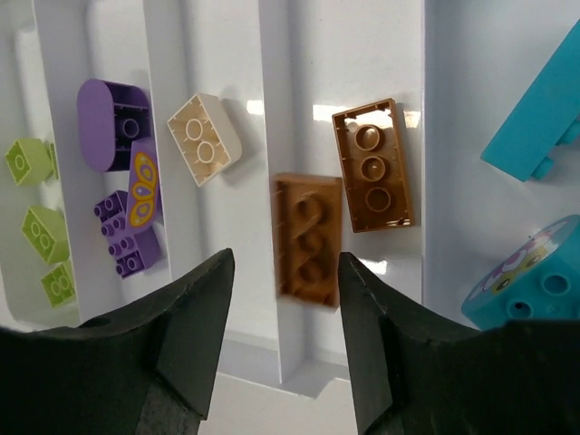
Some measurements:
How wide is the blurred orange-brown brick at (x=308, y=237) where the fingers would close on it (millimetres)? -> I'd put it at 35 millimetres.
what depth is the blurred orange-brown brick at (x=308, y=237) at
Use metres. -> It's about 0.178 metres away.
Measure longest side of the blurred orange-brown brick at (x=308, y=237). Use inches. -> Somewhere around 2.6 inches.
